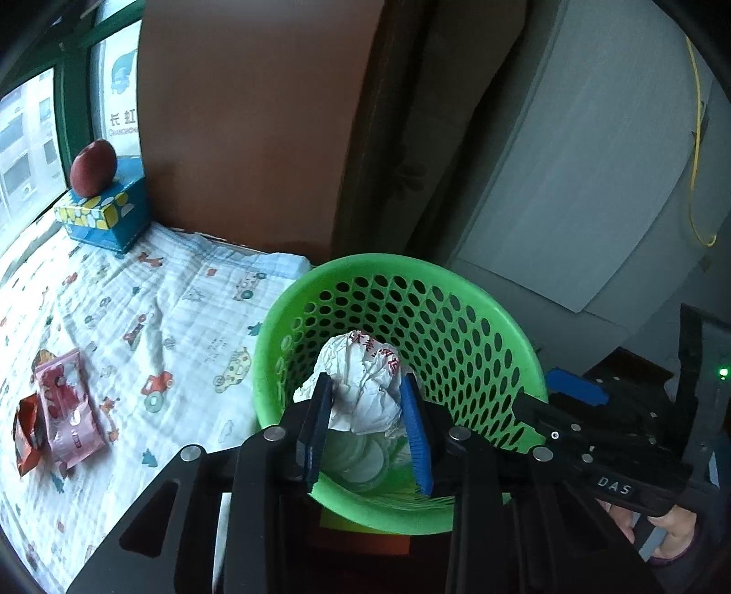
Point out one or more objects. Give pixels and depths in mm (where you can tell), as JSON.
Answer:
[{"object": "red wrapper", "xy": [28, 434]}, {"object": "crumpled white paper ball", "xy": [366, 370], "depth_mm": 122}, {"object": "patterned cloth", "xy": [160, 320], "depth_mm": 248}, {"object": "green perforated basket", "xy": [457, 283], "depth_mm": 305}, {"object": "pink wrapper", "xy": [69, 411]}, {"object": "apple", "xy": [92, 174]}]

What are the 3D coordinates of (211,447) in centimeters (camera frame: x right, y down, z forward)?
(-12.5, 11.1, 18.5)

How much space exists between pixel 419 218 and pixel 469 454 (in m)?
0.613

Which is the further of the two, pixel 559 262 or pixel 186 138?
pixel 559 262

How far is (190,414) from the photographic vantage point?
199mm

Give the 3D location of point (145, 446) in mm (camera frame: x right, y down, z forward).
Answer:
(-192, 118, 168)

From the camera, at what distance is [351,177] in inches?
9.98

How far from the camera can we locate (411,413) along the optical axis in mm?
94

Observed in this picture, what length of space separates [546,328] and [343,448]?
1.935 feet

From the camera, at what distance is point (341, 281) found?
0.288 m

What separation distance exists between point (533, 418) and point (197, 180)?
1.330ft

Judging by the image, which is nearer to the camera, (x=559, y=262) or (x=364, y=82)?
(x=364, y=82)

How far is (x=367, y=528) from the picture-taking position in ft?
1.026

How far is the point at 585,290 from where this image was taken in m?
0.497

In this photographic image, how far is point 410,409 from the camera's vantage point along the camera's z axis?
9.5 centimetres

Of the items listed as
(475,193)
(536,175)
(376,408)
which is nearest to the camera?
(376,408)

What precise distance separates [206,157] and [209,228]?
0.342 feet

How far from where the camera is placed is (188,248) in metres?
0.313
